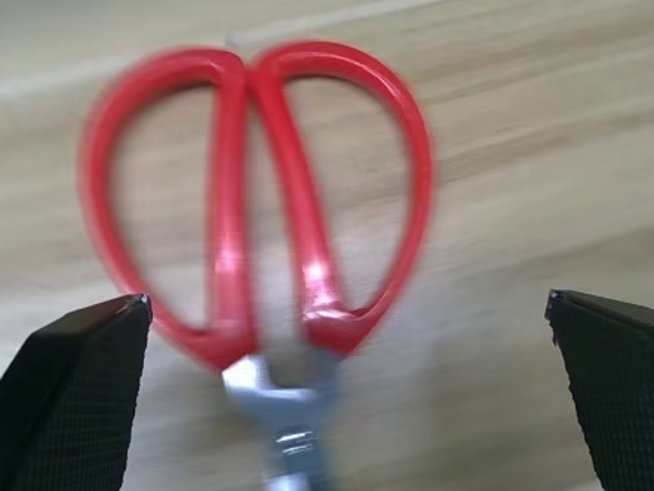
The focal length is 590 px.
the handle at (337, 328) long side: 76mm
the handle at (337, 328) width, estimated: 40mm
